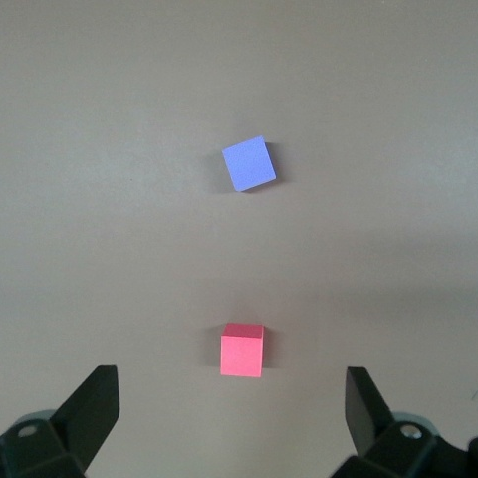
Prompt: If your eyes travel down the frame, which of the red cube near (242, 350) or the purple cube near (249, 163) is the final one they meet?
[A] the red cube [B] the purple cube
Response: [A]

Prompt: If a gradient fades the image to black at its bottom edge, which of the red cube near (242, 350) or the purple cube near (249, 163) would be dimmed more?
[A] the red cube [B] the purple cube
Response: [A]

